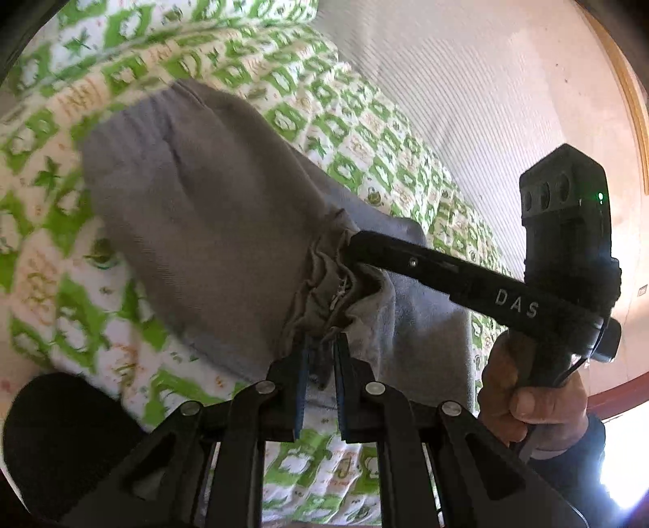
Using depth, how far is point (144, 230) from point (390, 421)? -> 127 mm
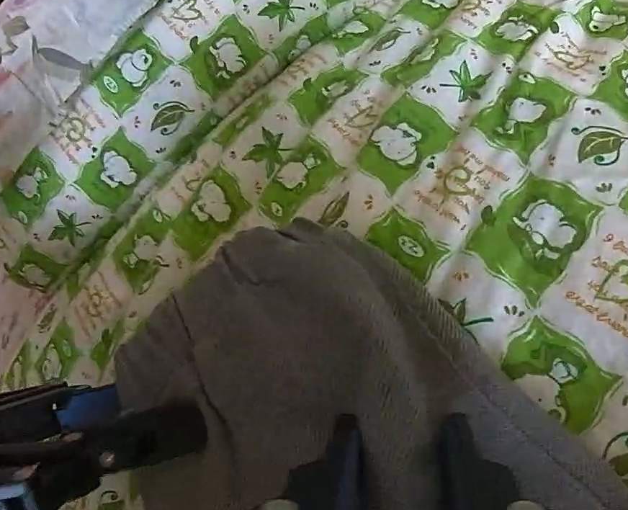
Using depth, how far is point (541, 314) from point (549, 339)? -> 9 mm
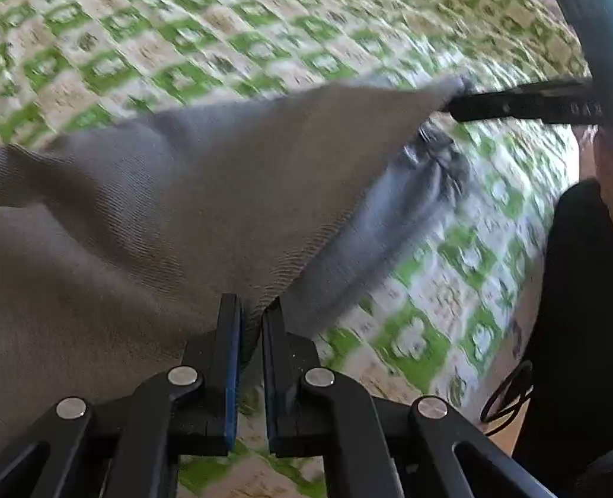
Using depth, how far is point (51, 54) from point (20, 9)? -> 94 mm
